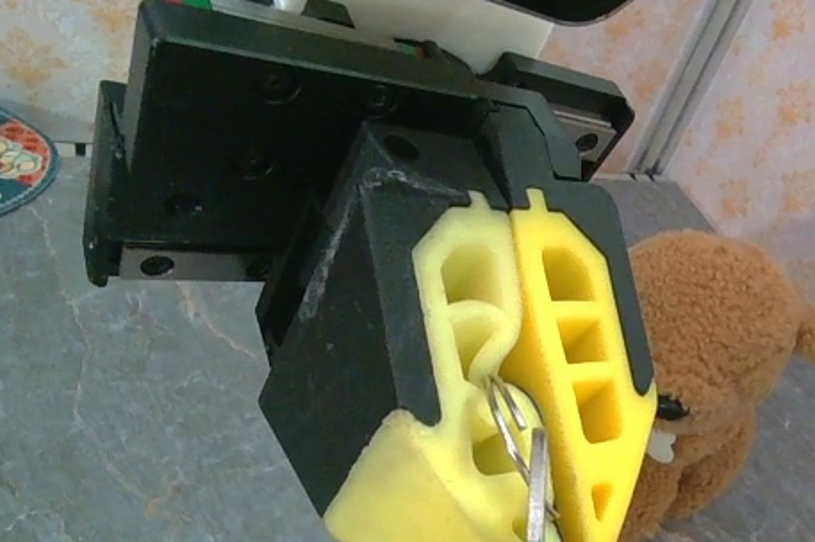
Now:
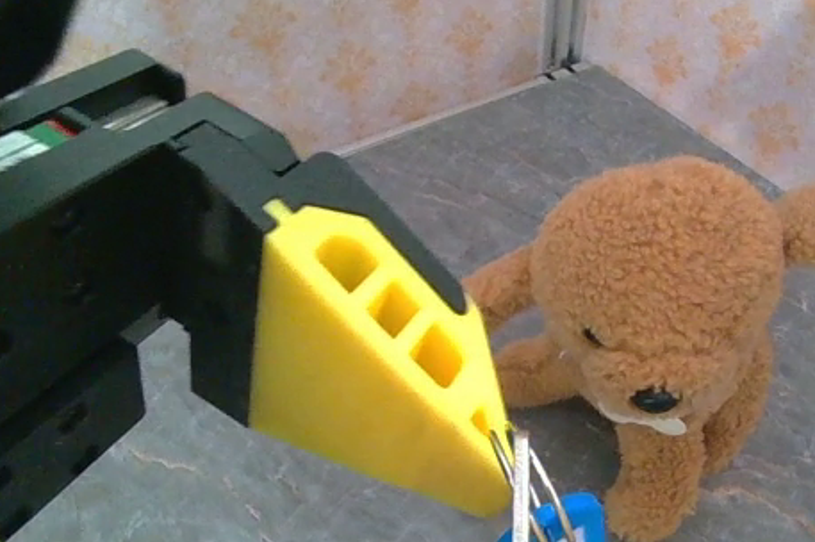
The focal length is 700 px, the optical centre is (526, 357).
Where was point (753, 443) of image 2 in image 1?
[713, 509]
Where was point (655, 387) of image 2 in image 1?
[671, 396]
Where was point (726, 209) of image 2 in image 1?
[767, 285]
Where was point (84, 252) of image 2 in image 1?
moved
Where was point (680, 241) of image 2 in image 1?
[727, 293]
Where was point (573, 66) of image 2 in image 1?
[654, 176]
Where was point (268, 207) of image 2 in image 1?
moved
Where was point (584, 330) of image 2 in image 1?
hidden
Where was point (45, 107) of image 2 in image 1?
moved
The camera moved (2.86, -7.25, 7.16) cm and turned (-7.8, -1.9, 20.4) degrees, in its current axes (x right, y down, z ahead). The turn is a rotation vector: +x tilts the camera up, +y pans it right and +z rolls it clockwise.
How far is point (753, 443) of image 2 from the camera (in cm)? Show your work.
Same point in image 1: (713, 509)
Lens distortion: small
Without the rotation = (713, 509) rotated by (7.8, 1.9, -20.4) degrees = (760, 337)
Shift in y = 337 − 443 = -106 px
Pixels from centre = 337 − 357 = -20 px
Depth = (focal length × move down − pixels from centre × move ahead) ÷ shift = (700 × (-7.25) − (-20) × 7.16) ÷ (-106) = (-5075 − (-143.2)) ÷ (-106) = -4931.8 ÷ (-106) = 46.5 cm
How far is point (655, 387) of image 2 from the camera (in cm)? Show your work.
Same point in image 1: (671, 396)
Lens distortion: small
Without the rotation = (671, 396) rotated by (7.8, 1.9, -20.4) degrees = (684, 244)
Shift in y = 244 − 387 = -143 px
Pixels from centre = 244 − 357 = -113 px
Depth = (focal length × move down − pixels from centre × move ahead) ÷ shift = (700 × (-7.25) − (-113) × 7.16) ÷ (-143) = (-5075 − (-809.08)) ÷ (-143) = -4265.92 ÷ (-143) = 29.8 cm
